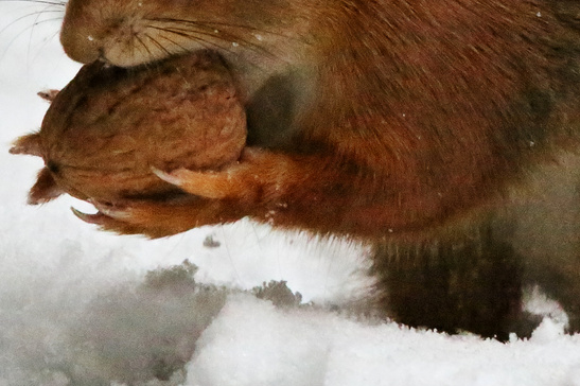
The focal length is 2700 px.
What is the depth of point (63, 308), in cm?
46.0
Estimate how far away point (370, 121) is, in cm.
45.6
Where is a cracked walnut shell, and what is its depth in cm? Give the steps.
Pixel: (137, 127)
Edges: (11, 152), (238, 97)
Span in the image = sqrt((238 - 11)^2 + (152 - 97)^2) = 234 px
True span ≈ 3.8 cm
Distance from the camera = focal length * true span / span in the image = 2700 * 3.8 / 234 = 43.8 cm
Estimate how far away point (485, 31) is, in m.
0.465
